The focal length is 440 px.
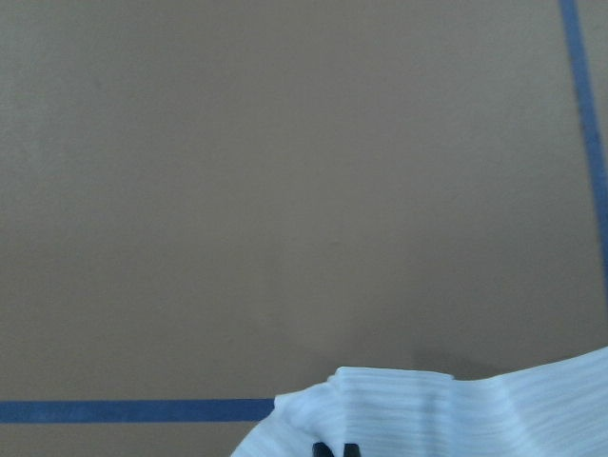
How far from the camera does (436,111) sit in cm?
24.8

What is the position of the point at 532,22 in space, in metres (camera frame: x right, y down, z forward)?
(0.138, -0.124, 0.266)

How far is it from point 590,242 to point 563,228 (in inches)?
0.64

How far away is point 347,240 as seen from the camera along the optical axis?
0.750 ft

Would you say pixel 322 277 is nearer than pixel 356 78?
Yes

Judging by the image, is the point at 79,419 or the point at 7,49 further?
the point at 7,49

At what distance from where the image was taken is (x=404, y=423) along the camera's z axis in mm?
195

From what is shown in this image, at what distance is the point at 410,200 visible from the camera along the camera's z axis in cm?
23.5

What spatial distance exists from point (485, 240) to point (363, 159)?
0.254 ft

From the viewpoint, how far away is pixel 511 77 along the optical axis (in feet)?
0.840

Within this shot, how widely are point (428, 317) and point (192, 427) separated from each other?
12.6cm

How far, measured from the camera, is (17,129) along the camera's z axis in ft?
0.781

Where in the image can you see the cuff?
(447,414)

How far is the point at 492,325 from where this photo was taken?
0.736ft

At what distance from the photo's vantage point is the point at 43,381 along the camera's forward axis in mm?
212

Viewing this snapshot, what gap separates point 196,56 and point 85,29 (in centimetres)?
6.6

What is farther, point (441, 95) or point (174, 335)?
point (441, 95)

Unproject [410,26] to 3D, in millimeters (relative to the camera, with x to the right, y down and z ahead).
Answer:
(62, -118, 260)
